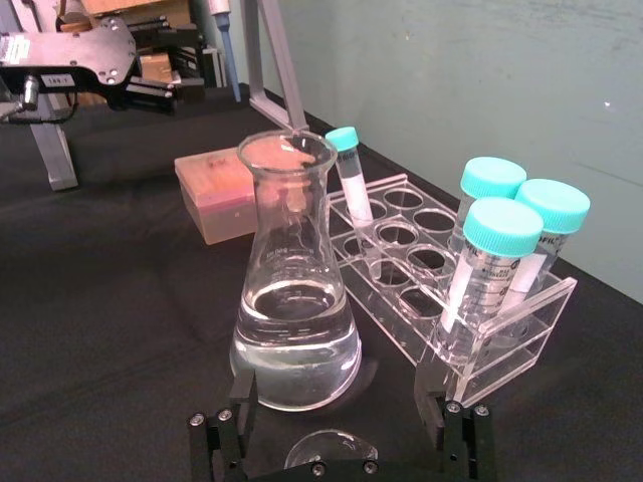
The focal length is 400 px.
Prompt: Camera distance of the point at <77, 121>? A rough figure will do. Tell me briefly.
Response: 59 centimeters.

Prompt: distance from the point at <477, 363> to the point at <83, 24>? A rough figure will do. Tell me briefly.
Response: Roughly 186 centimeters.

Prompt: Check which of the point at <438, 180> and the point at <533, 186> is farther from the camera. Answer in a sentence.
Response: The point at <438, 180> is farther.

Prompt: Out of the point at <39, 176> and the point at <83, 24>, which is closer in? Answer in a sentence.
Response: The point at <39, 176> is closest.

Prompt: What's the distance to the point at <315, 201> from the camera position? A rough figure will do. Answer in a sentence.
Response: The depth is 17 centimeters.

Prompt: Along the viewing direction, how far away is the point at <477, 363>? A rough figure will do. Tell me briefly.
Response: 21 centimeters.

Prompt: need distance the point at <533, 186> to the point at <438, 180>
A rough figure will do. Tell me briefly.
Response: 63 centimeters

